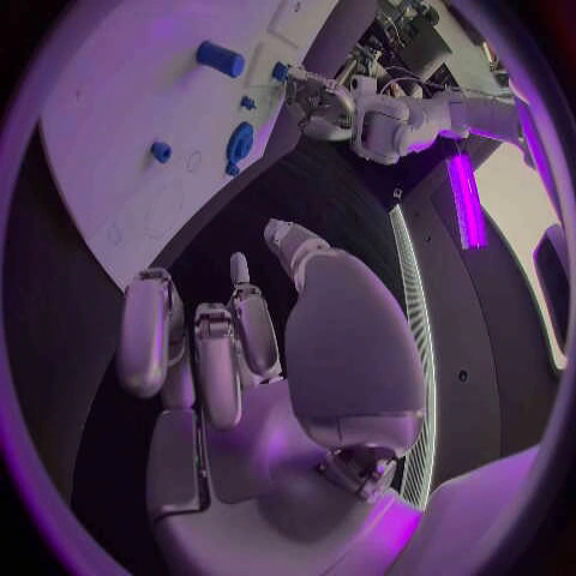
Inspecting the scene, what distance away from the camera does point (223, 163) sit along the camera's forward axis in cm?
23.6

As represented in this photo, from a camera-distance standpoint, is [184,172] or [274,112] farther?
[274,112]

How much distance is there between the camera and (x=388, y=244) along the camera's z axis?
85.47 inches

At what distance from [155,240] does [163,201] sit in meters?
0.051

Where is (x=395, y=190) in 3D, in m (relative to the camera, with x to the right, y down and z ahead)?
(2.156, -1.501, 2.458)

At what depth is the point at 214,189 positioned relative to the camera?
0.260 m

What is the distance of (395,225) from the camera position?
2.542 meters

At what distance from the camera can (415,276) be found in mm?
1893

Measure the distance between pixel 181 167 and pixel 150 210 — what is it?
2.19 inches

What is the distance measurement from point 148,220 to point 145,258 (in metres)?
0.054

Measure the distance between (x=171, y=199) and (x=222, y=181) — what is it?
12.9 centimetres

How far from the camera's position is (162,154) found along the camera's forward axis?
0.297ft

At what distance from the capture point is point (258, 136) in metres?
0.285

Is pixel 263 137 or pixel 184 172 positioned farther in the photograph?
pixel 263 137

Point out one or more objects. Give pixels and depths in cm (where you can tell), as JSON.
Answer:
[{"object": "cylinder", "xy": [220, 58]}, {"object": "knob", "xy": [239, 144], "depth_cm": 22.2}]

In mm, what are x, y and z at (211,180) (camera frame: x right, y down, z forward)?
(-122, -145, 235)

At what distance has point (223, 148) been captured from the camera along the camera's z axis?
20.6 centimetres
